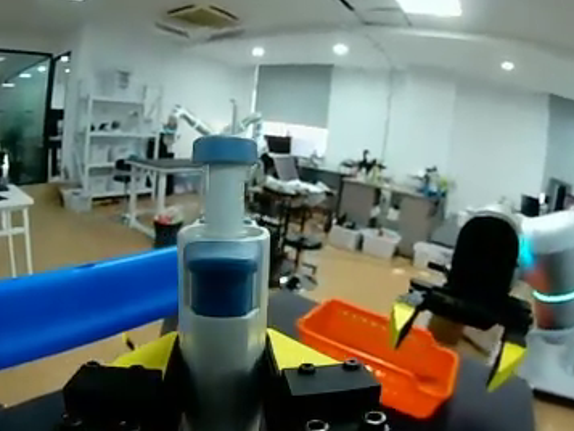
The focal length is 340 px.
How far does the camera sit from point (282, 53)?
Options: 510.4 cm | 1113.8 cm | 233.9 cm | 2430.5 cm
510.4 cm
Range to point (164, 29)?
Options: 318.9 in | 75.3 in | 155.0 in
155.0 in
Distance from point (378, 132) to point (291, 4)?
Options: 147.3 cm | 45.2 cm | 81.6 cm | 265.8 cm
265.8 cm
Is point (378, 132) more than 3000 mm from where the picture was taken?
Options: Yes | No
Yes
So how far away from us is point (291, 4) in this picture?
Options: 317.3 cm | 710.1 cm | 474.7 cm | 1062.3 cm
317.3 cm
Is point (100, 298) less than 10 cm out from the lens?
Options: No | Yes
No
